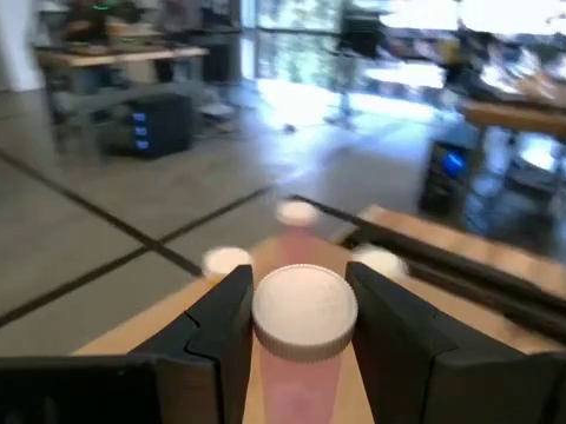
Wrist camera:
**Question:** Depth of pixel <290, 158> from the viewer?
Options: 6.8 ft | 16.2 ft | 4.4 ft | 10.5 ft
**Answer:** 10.5 ft

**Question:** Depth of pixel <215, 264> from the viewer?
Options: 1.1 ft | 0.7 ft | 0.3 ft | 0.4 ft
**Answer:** 0.7 ft

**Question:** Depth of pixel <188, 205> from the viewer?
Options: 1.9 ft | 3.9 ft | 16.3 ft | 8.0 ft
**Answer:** 8.0 ft

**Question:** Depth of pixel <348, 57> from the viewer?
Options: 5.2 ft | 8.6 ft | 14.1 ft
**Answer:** 14.1 ft

